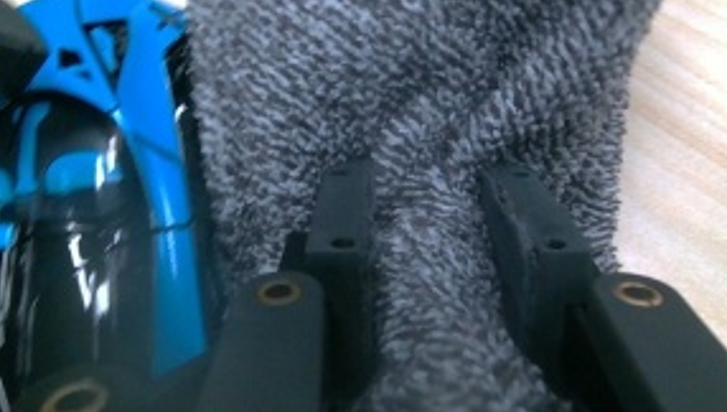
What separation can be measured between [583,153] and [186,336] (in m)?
0.07

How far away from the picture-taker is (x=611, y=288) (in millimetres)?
67

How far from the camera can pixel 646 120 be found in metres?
0.12

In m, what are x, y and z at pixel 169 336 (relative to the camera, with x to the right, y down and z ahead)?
(-0.032, 0.021, 0.092)

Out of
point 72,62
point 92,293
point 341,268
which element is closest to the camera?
point 341,268

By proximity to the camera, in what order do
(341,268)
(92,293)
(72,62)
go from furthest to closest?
(72,62)
(92,293)
(341,268)

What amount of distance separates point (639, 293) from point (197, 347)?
67mm

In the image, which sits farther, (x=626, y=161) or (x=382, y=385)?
(x=626, y=161)

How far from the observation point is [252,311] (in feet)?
0.20

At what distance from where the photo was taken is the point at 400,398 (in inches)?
2.69

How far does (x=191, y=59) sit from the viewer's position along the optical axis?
0.10 m

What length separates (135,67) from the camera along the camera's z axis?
0.11 meters

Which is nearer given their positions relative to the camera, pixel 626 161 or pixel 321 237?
pixel 321 237

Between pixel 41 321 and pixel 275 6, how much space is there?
0.06m

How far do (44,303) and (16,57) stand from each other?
0.150 ft

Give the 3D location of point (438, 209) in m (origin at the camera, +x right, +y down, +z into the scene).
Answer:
(0.011, 0.000, 0.084)

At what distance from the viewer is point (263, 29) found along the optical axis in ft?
0.27

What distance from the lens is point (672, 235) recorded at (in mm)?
114

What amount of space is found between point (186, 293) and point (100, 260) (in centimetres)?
1.5

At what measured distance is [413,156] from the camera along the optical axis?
8.4cm

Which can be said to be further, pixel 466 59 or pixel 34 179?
pixel 34 179

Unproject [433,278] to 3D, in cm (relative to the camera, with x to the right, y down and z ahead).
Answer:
(1.0, 1.0, 7.8)

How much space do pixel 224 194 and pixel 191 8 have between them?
0.104ft
